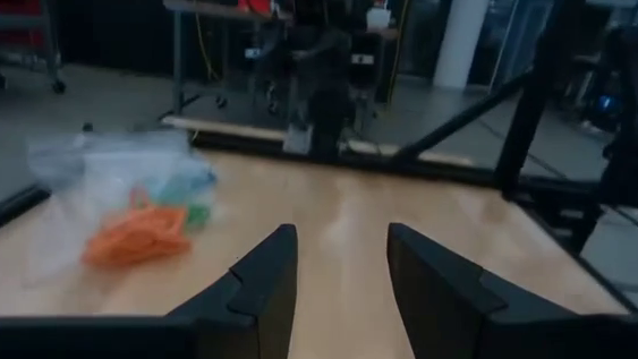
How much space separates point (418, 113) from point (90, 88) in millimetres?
3704

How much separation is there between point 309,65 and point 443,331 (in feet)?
1.150

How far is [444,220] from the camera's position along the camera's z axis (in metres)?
0.578

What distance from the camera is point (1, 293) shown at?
0.319 metres

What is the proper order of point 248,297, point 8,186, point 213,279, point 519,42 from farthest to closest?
point 519,42 → point 8,186 → point 213,279 → point 248,297

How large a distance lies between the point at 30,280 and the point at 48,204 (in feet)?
0.502

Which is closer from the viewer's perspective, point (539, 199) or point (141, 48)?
point (539, 199)

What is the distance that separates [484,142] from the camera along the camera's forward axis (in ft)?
12.527

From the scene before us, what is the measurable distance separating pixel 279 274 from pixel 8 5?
4665 mm

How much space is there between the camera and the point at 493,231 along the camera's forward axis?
564 millimetres

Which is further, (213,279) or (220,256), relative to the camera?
(220,256)

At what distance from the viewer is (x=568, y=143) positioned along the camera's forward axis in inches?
169.47

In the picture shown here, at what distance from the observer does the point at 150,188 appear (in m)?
0.477

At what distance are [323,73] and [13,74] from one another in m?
4.921

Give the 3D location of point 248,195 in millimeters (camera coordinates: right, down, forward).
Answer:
(-108, 24, 563)

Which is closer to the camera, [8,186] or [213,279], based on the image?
[213,279]

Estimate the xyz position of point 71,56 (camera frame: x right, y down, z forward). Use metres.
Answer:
(-3.030, -1.515, 4.388)

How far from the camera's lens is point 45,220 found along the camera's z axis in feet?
1.399

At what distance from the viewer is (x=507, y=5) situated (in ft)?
16.155

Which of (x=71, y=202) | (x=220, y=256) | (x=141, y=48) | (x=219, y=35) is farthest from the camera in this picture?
(x=141, y=48)

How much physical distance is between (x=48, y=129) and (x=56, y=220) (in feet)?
8.950

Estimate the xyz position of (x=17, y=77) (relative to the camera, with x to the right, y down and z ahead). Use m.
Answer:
(-3.181, -1.076, 3.765)

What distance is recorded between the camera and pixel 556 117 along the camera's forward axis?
5.127 m
